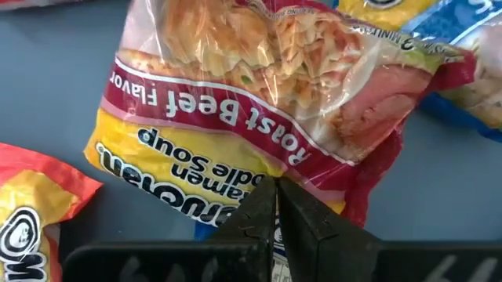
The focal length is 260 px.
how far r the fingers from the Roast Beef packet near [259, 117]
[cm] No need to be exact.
4 cm

